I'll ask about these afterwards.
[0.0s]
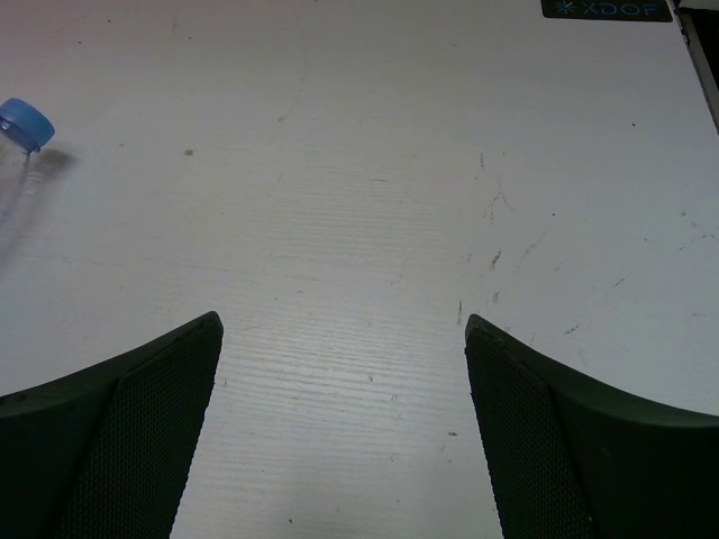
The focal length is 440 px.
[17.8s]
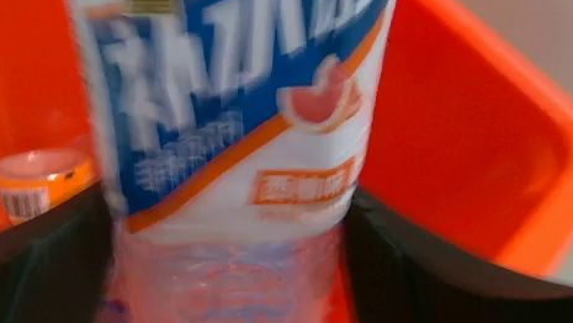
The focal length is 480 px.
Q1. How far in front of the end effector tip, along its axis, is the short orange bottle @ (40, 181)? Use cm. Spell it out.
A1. eight centimetres

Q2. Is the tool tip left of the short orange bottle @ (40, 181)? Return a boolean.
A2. false

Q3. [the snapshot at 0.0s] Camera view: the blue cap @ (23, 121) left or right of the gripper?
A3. left

